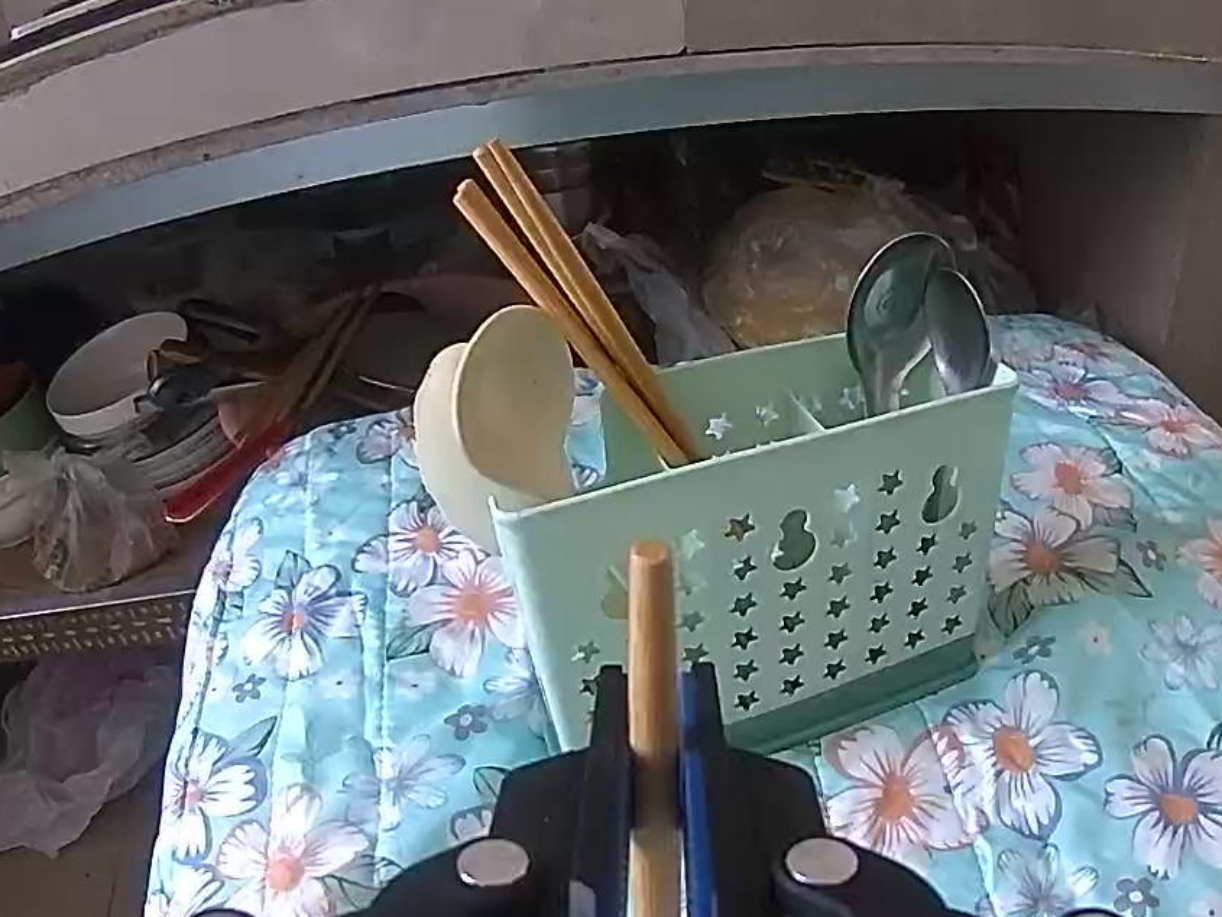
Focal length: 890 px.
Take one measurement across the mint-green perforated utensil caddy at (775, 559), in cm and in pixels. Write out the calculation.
Real size ≈ 15.4 cm
Edges: (735, 353), (811, 737)
Apparent size = √((811 - 735)² + (737 - 353)²) = 391 px
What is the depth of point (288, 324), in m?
0.732
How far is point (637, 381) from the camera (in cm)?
30.3
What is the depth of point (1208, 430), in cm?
47.2
